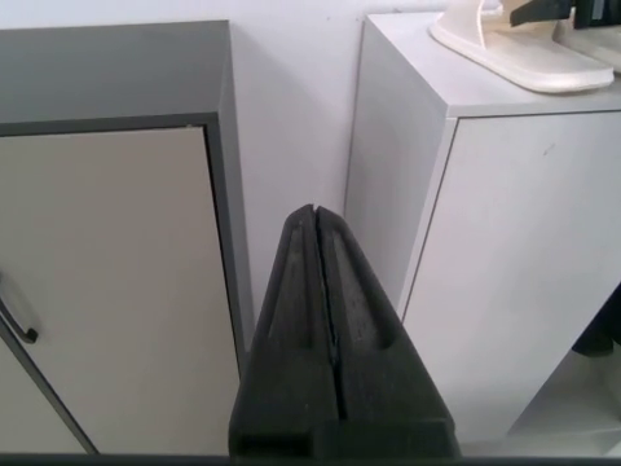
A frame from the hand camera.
* **nearest pick (pixel column 256, row 193, pixel column 79, row 338):** pixel column 79, row 338
* **pixel column 360, row 163 depth from viewpoint (cm):** 63.4
* **pixel column 483, row 93 depth estimate (cm):** 36.7
* **which farther pixel column 403, row 51 vs pixel column 128, row 105:** pixel column 403, row 51
* **depth of pixel column 36, row 144 (cm):** 31.2
